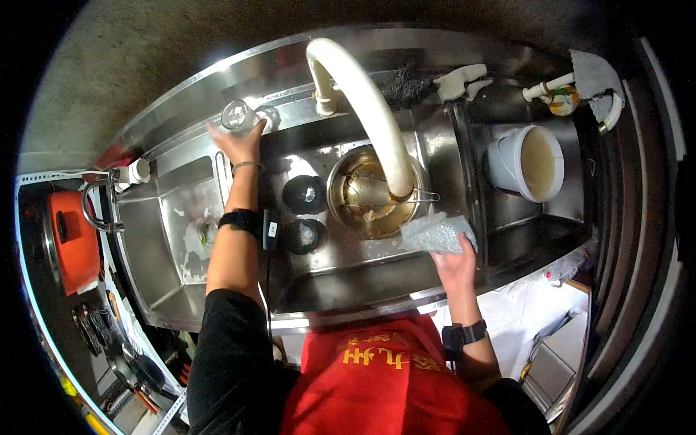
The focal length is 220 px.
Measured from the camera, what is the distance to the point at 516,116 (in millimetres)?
547

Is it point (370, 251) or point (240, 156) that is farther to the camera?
point (370, 251)

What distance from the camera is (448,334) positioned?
33.6 centimetres

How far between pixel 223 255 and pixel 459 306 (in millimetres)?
411

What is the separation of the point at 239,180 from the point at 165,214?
0.710m

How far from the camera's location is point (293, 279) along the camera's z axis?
0.678 meters

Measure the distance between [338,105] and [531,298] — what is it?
2231 mm

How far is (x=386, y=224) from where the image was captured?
651mm

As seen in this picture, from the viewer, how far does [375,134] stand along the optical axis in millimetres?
141

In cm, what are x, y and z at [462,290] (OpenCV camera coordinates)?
(20.5, 15.0, 36.5)

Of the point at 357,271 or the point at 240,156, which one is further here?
the point at 357,271

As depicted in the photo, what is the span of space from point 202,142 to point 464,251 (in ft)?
2.089

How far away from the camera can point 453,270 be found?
15.77 inches

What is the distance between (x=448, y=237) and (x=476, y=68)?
389 mm

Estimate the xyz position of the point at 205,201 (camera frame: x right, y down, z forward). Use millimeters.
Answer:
(-554, -34, 694)

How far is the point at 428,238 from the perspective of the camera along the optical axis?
439 mm

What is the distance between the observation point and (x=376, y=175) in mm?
708

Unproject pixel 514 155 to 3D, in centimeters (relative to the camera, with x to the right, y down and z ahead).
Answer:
(45.8, -15.7, 49.9)

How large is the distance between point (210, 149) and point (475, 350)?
69.8 cm

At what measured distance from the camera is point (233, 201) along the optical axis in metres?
0.326
